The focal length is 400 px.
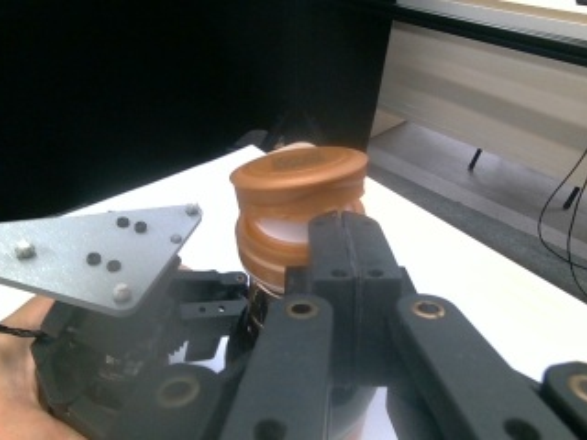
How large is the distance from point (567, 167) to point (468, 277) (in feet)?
3.565

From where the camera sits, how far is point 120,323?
154 mm

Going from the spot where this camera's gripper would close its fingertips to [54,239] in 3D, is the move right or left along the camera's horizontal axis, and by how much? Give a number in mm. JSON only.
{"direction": "left", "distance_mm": 88}

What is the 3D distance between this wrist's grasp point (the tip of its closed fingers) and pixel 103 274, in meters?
0.075

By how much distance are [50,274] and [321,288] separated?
3.52 inches

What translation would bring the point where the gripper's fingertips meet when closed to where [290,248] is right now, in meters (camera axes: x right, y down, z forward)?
(-0.013, 0.002, 0.007)

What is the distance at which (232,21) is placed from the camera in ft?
3.129

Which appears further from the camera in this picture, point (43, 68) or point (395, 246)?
point (43, 68)

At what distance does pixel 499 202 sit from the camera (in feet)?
5.212

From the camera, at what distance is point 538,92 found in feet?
3.942

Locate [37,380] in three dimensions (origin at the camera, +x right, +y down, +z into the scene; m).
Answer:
(-0.100, 0.063, 0.158)

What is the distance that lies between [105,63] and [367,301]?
93.1 cm

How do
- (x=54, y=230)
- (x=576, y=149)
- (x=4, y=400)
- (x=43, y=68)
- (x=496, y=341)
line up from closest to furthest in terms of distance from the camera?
(x=54, y=230)
(x=4, y=400)
(x=496, y=341)
(x=43, y=68)
(x=576, y=149)

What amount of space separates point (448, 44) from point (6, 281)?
149.8 centimetres

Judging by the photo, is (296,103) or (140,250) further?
(296,103)

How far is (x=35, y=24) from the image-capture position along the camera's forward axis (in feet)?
2.413

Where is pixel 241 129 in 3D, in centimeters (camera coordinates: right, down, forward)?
(-14.9, -26.1, 115.2)

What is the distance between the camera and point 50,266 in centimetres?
12.3

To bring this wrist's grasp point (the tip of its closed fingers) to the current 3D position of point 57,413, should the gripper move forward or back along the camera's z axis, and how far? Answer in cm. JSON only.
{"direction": "forward", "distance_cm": 3.9}

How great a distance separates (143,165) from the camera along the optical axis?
103.5 cm

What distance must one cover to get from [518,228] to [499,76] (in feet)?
1.852

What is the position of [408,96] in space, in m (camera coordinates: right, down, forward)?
(0.453, -0.488, 1.556)

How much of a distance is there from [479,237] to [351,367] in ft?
4.967

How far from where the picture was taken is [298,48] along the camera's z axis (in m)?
1.096

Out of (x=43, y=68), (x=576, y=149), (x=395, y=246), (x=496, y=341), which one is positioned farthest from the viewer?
(x=576, y=149)

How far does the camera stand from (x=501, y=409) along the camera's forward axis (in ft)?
0.159

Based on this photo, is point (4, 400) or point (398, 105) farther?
point (398, 105)
